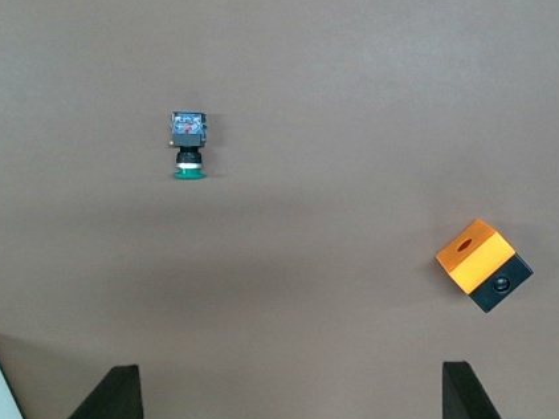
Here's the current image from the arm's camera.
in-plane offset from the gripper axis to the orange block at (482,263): right by 0.19 m / down by 0.07 m
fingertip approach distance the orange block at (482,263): 0.40 m
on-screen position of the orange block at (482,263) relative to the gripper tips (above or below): above
